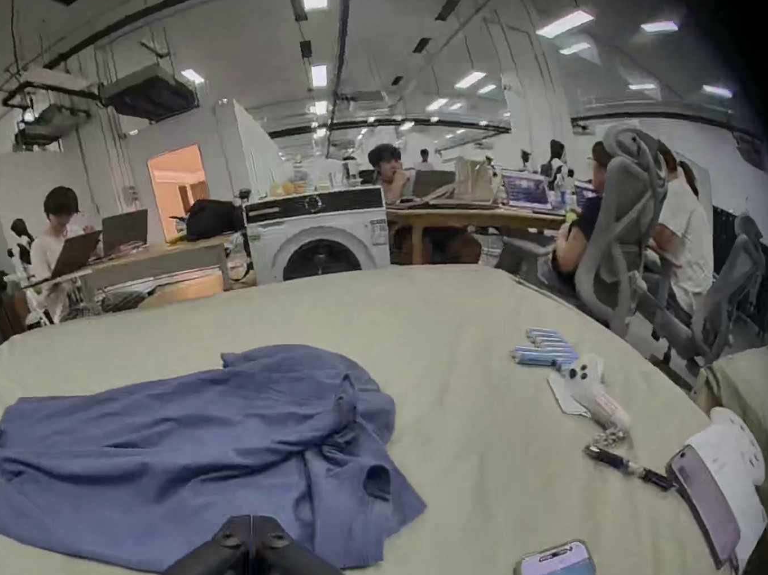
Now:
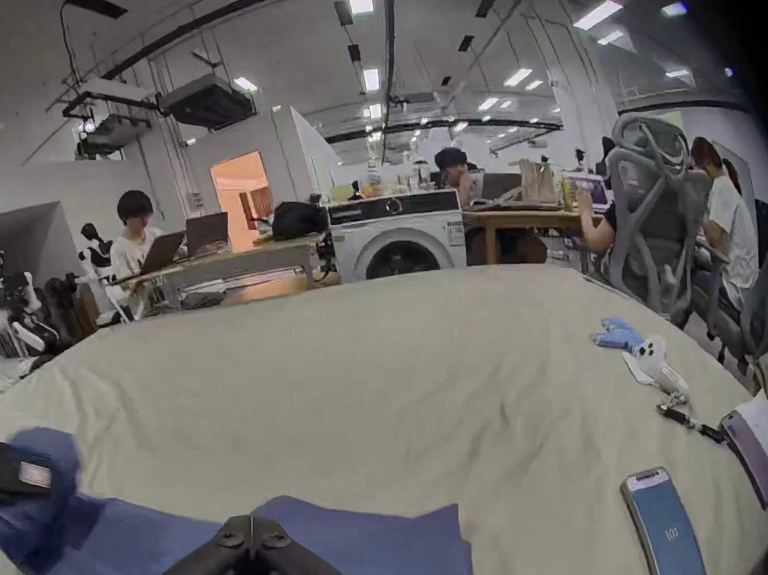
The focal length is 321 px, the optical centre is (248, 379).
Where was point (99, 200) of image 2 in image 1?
[32, 194]
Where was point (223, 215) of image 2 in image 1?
[141, 213]
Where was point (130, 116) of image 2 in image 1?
[70, 107]
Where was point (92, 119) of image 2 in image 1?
[31, 109]
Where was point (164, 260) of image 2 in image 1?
[78, 261]
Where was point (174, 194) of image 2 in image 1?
[109, 187]
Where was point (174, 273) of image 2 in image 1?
[88, 275]
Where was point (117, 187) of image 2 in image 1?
[50, 181]
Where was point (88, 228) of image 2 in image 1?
[18, 224]
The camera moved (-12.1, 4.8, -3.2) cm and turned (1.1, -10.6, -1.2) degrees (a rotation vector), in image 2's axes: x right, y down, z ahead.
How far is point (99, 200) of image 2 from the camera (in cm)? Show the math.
Same point in image 1: (32, 194)
Lens distortion: too large to triangulate
Depth by eye ≈ 469.7 cm
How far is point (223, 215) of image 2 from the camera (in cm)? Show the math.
Same point in image 1: (141, 213)
Lens distortion: too large to triangulate
Depth by eye ≈ 168.2 cm
